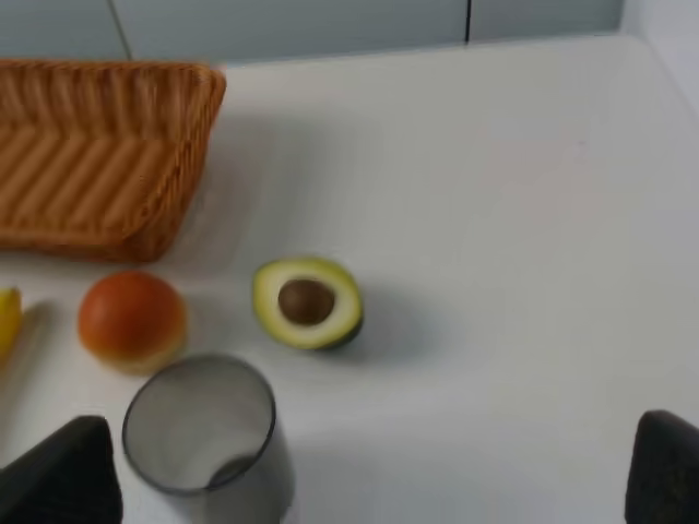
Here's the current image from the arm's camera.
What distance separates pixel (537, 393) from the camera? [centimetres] About 39.9 cm from the camera.
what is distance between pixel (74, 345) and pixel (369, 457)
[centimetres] roughly 21.4 cm
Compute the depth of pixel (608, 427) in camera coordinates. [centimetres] It's about 38.2 cm away.
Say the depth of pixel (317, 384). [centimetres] It's roughly 41.3 cm from the lens.
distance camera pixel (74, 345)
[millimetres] About 445 mm.
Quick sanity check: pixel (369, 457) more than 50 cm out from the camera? No.
